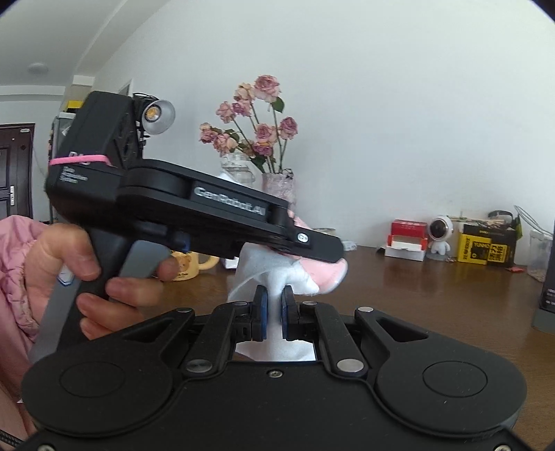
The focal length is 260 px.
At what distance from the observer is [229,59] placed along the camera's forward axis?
1.079 meters

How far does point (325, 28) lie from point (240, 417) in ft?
3.728

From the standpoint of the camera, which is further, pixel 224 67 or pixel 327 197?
pixel 224 67

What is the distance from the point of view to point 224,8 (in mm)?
1051

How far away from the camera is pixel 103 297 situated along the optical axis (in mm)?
129

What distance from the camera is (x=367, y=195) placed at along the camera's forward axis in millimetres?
824

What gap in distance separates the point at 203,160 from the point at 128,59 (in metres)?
1.653

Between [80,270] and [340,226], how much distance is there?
85.3 cm

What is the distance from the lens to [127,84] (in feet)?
5.743

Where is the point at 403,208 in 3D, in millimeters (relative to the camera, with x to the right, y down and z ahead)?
(424, -63, 757)

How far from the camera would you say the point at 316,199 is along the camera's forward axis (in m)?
0.932

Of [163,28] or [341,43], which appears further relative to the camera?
[163,28]

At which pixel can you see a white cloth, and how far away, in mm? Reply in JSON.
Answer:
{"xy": [277, 273], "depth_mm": 130}

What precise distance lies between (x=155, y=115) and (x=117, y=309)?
125.7cm

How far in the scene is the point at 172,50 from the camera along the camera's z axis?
1343mm

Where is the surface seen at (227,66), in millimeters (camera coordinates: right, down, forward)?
(-221, -803, 1090)

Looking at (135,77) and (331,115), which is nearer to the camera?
(331,115)

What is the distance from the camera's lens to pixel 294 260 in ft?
0.485
